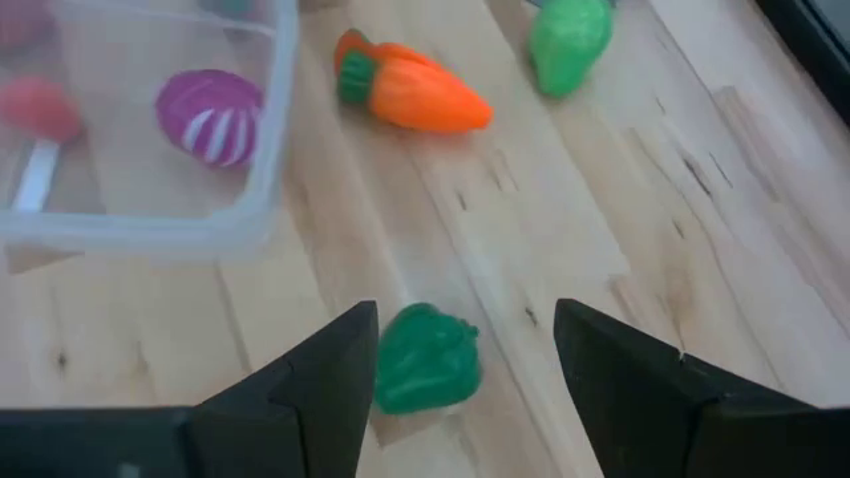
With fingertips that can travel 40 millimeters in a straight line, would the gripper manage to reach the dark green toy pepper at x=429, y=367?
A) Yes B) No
B
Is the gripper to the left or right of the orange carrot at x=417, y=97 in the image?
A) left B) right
B
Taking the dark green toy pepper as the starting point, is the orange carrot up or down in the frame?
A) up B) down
A
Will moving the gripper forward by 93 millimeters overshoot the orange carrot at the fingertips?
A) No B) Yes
A
